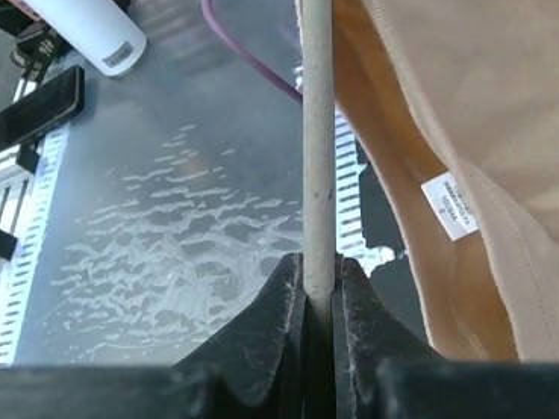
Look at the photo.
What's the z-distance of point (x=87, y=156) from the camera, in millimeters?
692 millimeters.
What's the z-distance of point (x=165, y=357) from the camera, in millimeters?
496 millimeters.
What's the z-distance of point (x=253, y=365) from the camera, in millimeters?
81 millimeters.
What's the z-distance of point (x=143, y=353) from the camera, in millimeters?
511 millimeters.
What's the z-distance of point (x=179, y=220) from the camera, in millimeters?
566 millimeters.
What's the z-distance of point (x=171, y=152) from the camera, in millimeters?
620 millimeters.
